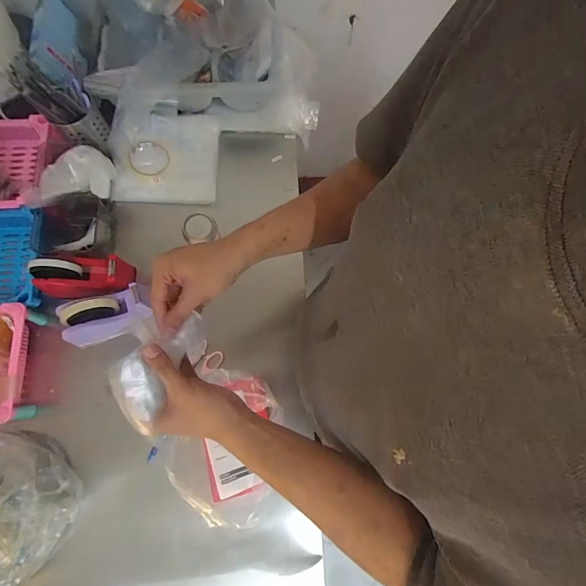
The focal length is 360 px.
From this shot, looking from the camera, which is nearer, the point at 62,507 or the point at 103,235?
the point at 62,507

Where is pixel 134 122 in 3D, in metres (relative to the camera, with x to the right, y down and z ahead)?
(-0.322, -0.346, 0.734)

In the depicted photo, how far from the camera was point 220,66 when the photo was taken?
2.535 ft

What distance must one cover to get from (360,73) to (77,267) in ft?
2.94

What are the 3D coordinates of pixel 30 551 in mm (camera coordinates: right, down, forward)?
(-347, 342, 478)

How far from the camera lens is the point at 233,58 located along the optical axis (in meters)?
0.78

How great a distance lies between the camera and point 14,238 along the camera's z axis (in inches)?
27.84

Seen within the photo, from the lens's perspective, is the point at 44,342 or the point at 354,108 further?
the point at 354,108

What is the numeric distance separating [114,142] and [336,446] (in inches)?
28.17

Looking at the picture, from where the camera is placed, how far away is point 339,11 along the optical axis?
0.87 meters

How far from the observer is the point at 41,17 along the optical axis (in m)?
0.77

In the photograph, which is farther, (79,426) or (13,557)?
(79,426)

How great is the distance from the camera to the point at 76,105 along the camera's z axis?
0.63 meters

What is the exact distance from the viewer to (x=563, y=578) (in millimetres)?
171

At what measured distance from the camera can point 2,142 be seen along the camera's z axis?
74.5 cm

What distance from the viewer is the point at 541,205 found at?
0.16 meters

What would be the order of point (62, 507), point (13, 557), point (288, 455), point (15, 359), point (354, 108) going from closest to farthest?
1. point (288, 455)
2. point (13, 557)
3. point (62, 507)
4. point (15, 359)
5. point (354, 108)

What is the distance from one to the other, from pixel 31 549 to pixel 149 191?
0.61 metres

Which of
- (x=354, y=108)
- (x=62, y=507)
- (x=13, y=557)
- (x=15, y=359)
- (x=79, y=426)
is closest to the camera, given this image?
(x=13, y=557)

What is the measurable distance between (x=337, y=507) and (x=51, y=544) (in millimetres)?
424

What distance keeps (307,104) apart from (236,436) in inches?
28.70

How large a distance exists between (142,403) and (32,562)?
1.085 feet

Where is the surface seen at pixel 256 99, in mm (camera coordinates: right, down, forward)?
(-79, -416, 775)
